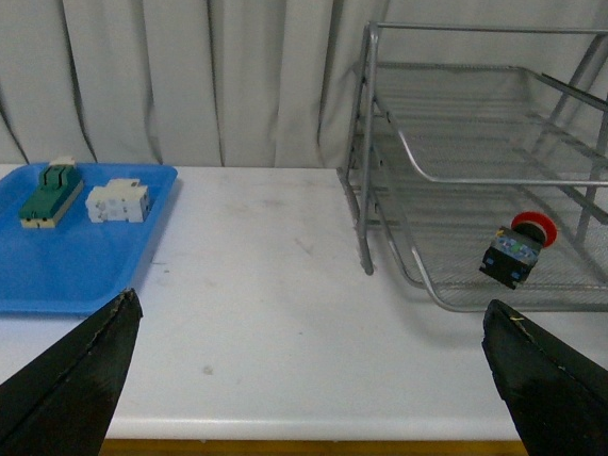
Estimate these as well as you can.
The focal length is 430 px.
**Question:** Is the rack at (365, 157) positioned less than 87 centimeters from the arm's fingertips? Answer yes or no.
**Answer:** Yes

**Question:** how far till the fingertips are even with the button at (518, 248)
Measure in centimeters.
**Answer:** 21.6 centimeters

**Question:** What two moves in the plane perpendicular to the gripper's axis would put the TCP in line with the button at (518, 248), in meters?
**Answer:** 0.206 meters right, 0.142 meters down

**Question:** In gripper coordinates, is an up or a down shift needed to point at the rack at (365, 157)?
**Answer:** Down

